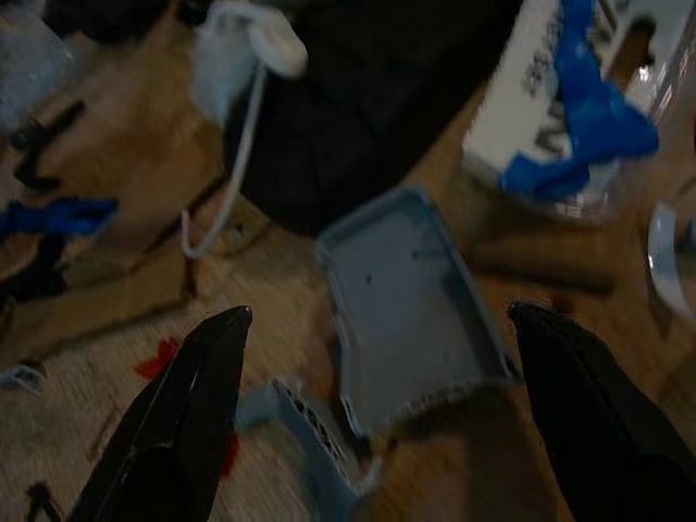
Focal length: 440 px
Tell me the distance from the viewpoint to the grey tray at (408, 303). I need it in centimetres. approximately 14.5 cm
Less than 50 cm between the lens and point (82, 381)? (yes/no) yes
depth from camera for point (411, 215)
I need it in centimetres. approximately 15.9 cm
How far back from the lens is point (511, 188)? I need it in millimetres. approximately 132 mm
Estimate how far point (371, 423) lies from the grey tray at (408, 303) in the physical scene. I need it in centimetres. approximately 3.9 cm
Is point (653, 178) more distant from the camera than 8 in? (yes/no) no
